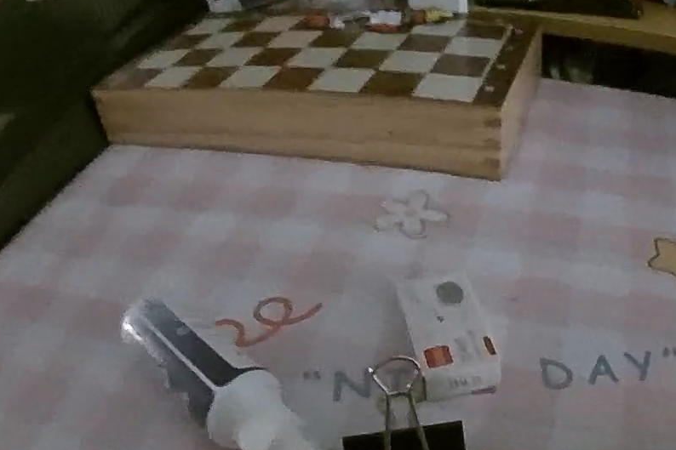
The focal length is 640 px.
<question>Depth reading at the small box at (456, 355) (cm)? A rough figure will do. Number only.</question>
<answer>24</answer>
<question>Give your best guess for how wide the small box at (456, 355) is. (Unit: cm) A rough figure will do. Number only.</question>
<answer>3</answer>
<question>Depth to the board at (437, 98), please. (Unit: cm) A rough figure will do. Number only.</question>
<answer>32</answer>
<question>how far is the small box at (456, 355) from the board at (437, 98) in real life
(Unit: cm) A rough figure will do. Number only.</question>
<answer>15</answer>
